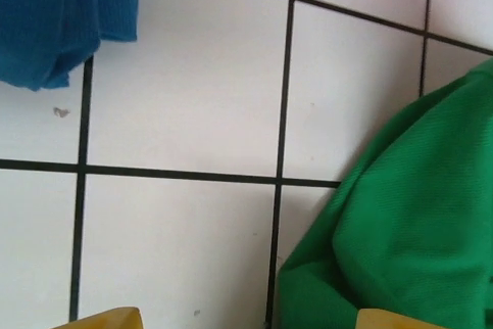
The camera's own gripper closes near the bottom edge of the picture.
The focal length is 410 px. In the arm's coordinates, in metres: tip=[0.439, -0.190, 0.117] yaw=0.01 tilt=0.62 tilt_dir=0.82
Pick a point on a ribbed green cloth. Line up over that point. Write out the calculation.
Ribbed green cloth: pixel (461, 173)
Going straight down, the gripper lands at: (146, 247)
Gap right in the picture ≈ 0.141 m
Gap up in the picture ≈ 0.035 m
Picture right, in the arm's axes = (cos(yaw), sin(yaw)) = (cos(0.01), sin(0.01)) = (1.000, 0.010)
Picture up, in the arm's axes = (-sin(yaw), cos(yaw)) = (-0.010, 1.000)
Move = gap right × picture right + gap up × picture up = 0.141 × (1.000, 0.010) + 0.035 × (-0.010, 1.000) = (0.141, 0.036) m
Goal = tip + move = (0.439, -0.190) + (0.141, 0.036) = (0.580, -0.154) m
Distance to move = √(0.141² + 0.036²) = 0.146 m
Lined up to begin with (within 0.02 m)? 0.146 ≥ 0.02, so no
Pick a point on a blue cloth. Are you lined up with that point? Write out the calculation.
Blue cloth: pixel (16, 7)
Going straight down, the gripper lands at: (146, 247)
Gap right in the picture ≈ -0.050 m
Gap up in the picture ≈ 0.086 m
Picture right, in the arm's axes = (cos(yaw), sin(yaw)) = (cos(0.01), sin(0.01)) = (1.000, 0.010)
Picture up, in the arm's axes = (-sin(yaw), cos(yaw)) = (-0.010, 1.000)
Move = gap right × picture right + gap up × picture up = -0.050 × (1.000, 0.010) + 0.086 × (-0.010, 1.000) = (-0.051, 0.085) m
Goal = tip + move = (0.439, -0.190) + (-0.051, 0.085) = (0.388, -0.105) m
Distance to move = √((-0.051)² + 0.085²) = 0.099 m
Lined up (within 0.02 m)? 0.099 ≥ 0.02, so no
